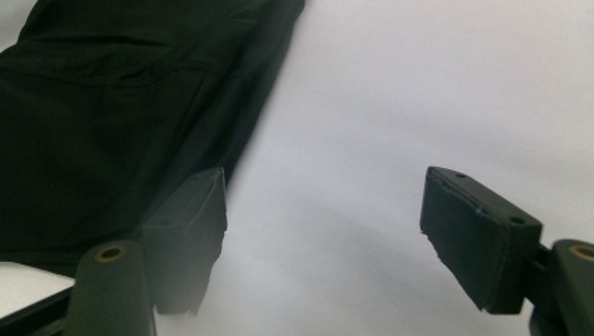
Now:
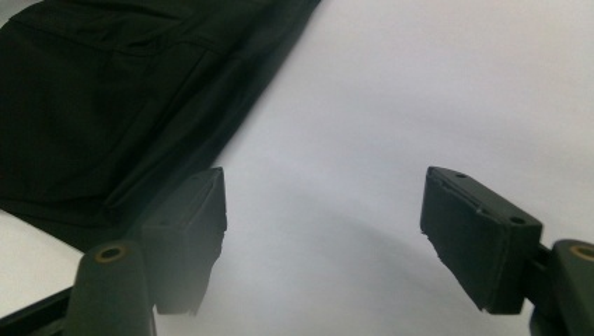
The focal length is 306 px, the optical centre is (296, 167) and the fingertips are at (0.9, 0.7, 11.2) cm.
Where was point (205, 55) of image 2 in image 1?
[205, 78]
